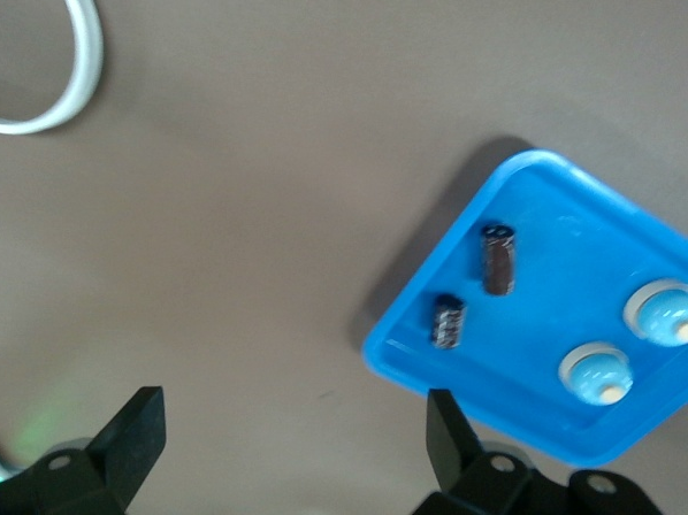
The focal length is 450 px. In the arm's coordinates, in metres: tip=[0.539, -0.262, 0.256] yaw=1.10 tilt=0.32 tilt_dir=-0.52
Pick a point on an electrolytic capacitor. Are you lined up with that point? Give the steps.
Electrolytic capacitor: at (449, 307)
Going straight down, the gripper lands at: (315, 196)
Error right in the picture ≈ 0.125 m
Error up in the picture ≈ -0.104 m
Picture right, in the arm's axes = (cos(yaw), sin(yaw)) = (cos(1.10), sin(1.10)) = (0.454, 0.891)
Picture up, in the arm's axes = (-sin(yaw), cos(yaw)) = (-0.891, 0.454)
Move = error right · picture right + error up · picture up = 0.125 · (0.454, 0.891) + (-0.104) · (-0.891, 0.454) = (0.149, 0.064) m
Goal = tip + move = (0.539, -0.262) + (0.149, 0.064) = (0.688, -0.198) m
Length of the move = √(0.149² + 0.064²) = 0.162 m
Lined up (within 0.02 m)? 0.162 ≥ 0.02, so no
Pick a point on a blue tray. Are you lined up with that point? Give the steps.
Blue tray: at (589, 247)
Going straight down, the gripper lands at: (315, 196)
Error right in the picture ≈ 0.258 m
Error up in the picture ≈ -0.054 m
Picture right, in the arm's axes = (cos(yaw), sin(yaw)) = (cos(1.10), sin(1.10)) = (0.454, 0.891)
Picture up, in the arm's axes = (-sin(yaw), cos(yaw)) = (-0.891, 0.454)
Move = error right · picture right + error up · picture up = 0.258 · (0.454, 0.891) + (-0.054) · (-0.891, 0.454) = (0.165, 0.205) m
Goal = tip + move = (0.539, -0.262) + (0.165, 0.205) = (0.704, -0.057) m
Length of the move = √(0.165² + 0.205²) = 0.263 m
Lined up (within 0.02 m)? 0.263 ≥ 0.02, so no
